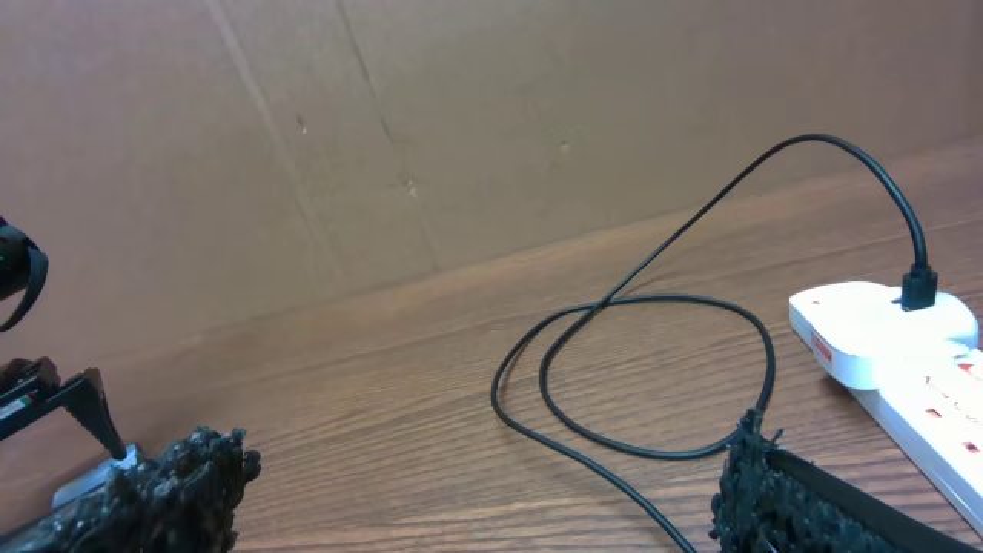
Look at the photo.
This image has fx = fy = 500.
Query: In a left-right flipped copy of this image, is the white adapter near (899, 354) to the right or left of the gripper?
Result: Left
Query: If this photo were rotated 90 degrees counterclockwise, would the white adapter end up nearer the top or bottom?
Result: Top
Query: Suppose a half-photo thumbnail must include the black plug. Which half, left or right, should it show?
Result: Right
